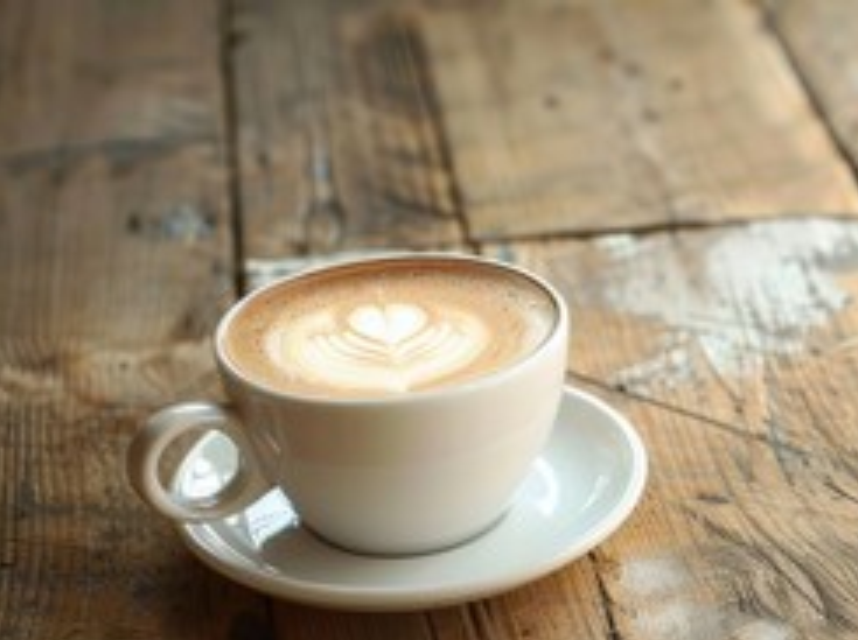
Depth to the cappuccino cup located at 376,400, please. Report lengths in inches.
about 35.5 inches
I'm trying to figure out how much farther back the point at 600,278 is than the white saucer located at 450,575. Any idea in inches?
about 8.9 inches
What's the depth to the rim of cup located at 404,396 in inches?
about 35.6 inches
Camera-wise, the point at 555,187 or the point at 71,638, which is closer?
the point at 71,638
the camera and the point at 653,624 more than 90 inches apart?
no
